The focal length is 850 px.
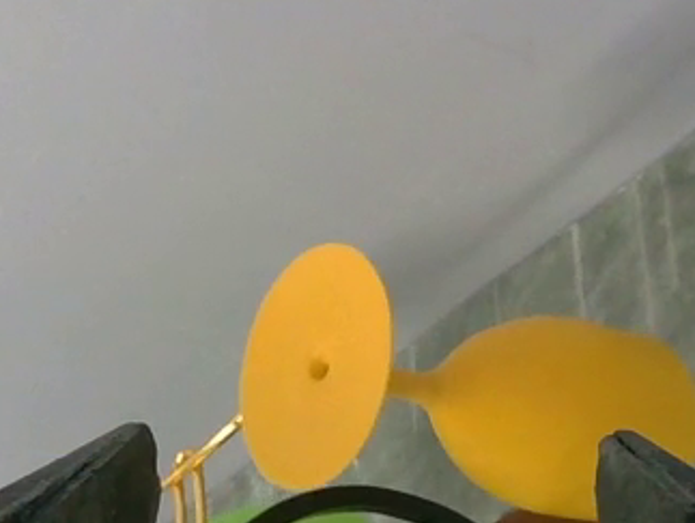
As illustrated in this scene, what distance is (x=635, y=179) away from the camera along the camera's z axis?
0.49 metres

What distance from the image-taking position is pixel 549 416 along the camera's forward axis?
287mm

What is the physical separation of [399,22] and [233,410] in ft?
1.19

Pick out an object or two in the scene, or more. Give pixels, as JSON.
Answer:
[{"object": "orange wine glass", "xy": [556, 407]}]

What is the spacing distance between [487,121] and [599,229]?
11.8 cm

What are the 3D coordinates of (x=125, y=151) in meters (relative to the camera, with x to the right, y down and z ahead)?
(-0.099, -0.049, 0.397)

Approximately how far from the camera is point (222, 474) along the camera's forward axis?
2.417ft

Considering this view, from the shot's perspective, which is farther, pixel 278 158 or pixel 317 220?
pixel 317 220

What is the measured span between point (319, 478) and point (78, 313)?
0.973ft

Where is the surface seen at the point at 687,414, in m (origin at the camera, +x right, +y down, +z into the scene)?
(0.134, 0.060, 0.319)

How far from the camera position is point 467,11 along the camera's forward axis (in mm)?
371

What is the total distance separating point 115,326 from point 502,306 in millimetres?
242

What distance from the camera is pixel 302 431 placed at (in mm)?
252

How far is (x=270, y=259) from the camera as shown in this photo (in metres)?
0.49

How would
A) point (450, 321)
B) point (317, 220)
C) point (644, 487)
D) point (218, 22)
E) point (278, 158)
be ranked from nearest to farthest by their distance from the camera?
point (644, 487) → point (218, 22) → point (278, 158) → point (317, 220) → point (450, 321)

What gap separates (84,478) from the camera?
0.367 ft

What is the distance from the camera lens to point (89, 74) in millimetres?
355

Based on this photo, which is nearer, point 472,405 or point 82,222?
point 472,405
